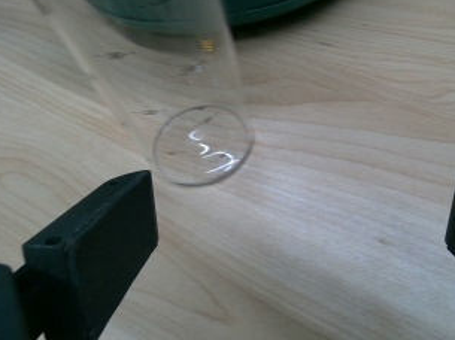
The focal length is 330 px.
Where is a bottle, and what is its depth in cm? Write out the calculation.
Position in the image: (172, 87)
Endpoints: (103, 95), (223, 9)
Apparent size = √((223 - 103)² + (95 - 9)²) = 148 px
Physical size ≈ 9.4 cm
Distance from the camera = focal length × physical size / apparent size = 330 × 9.4 / 148 = 21.0 cm
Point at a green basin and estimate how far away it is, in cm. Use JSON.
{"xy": [254, 2], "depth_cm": 19.4}
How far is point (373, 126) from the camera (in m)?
0.18
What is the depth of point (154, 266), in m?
0.14
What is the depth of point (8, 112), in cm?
20.8
